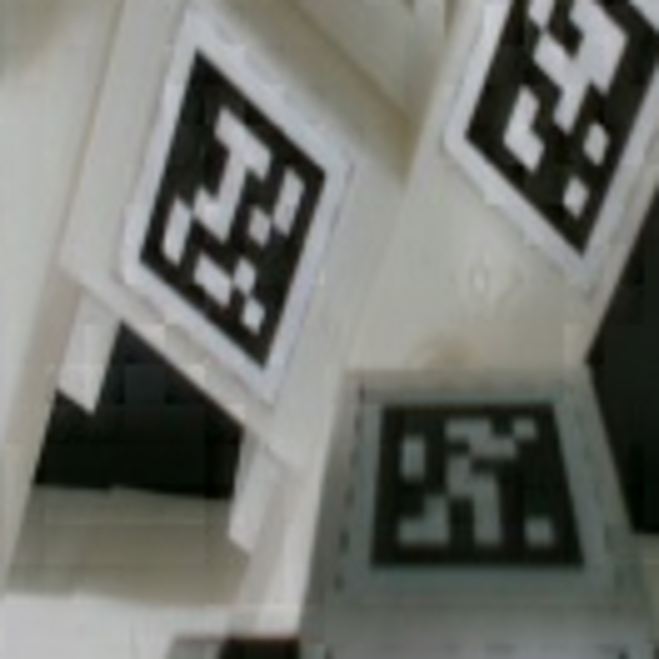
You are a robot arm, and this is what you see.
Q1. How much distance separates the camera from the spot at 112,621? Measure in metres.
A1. 0.208 metres

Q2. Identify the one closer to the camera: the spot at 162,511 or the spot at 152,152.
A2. the spot at 152,152

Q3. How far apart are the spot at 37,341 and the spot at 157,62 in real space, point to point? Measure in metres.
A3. 0.031 metres

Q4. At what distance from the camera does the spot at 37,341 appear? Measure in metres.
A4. 0.117 metres

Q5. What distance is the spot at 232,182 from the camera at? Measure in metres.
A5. 0.107 metres

